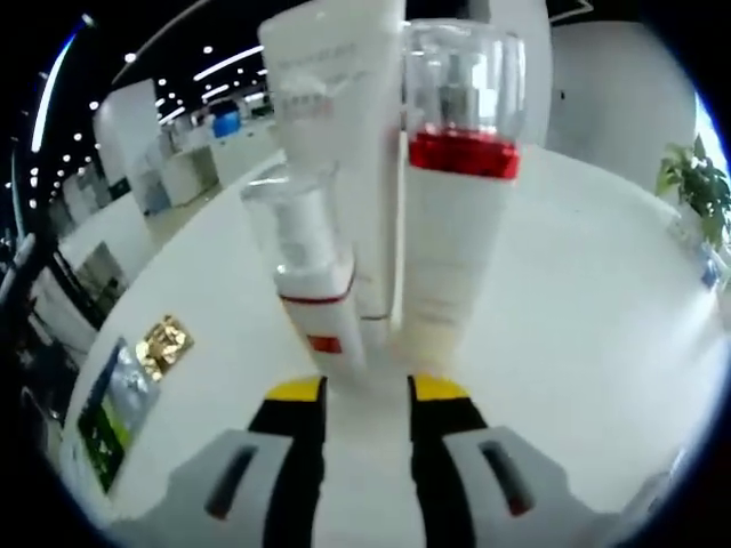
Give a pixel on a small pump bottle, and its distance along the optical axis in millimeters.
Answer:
(312, 279), 75 millimeters

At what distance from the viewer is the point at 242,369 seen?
14.6cm

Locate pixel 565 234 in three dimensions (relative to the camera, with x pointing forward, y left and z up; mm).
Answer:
(236, -267, 49)

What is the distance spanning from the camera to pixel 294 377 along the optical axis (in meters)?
0.14

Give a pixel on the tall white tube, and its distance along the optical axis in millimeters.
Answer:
[343, 125], 64 millimeters

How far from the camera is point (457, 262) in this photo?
79mm

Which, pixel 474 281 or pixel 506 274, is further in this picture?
pixel 506 274

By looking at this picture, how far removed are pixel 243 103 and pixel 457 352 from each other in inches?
227.65

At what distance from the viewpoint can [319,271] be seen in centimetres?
7.5

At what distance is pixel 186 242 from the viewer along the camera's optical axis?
0.963ft

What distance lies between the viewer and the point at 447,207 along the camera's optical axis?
0.227ft

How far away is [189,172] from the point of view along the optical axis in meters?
2.39

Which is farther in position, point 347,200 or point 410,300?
point 410,300

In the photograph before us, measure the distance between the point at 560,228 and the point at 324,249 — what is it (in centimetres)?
33.3

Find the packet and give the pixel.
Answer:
(112,421)

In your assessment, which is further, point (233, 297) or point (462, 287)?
point (233, 297)

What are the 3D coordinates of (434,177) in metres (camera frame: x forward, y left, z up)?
(0.067, -0.021, 0.028)

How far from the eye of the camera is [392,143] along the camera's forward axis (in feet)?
0.24

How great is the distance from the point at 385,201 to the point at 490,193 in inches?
1.51

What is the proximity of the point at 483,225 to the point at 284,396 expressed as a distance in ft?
0.32
